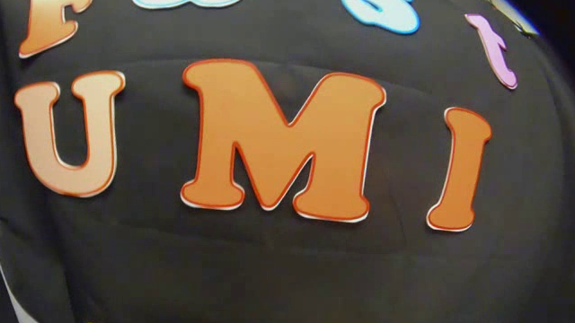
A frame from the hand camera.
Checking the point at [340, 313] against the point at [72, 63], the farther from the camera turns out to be the point at [340, 313].
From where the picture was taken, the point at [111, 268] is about 54.7 cm away.
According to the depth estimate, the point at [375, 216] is 54.8 cm from the camera.
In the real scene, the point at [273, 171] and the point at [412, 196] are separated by 29.7 cm, point to point.
